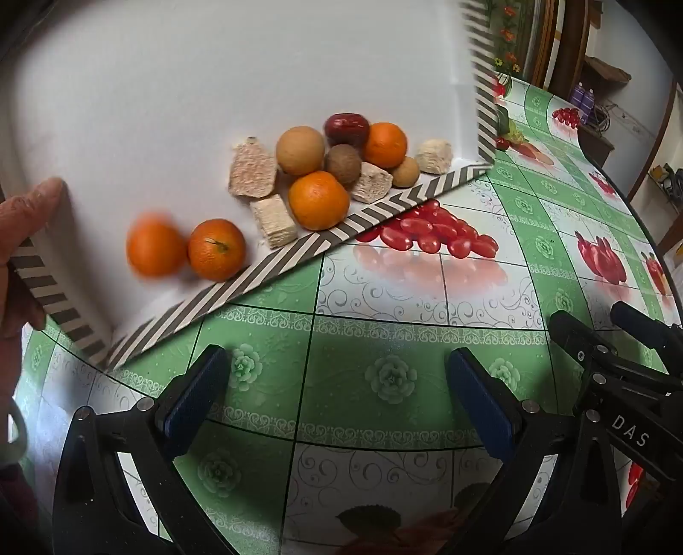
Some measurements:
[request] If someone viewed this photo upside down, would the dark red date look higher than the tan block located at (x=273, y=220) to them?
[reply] No.
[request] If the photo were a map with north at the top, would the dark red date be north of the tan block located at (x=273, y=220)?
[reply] Yes.
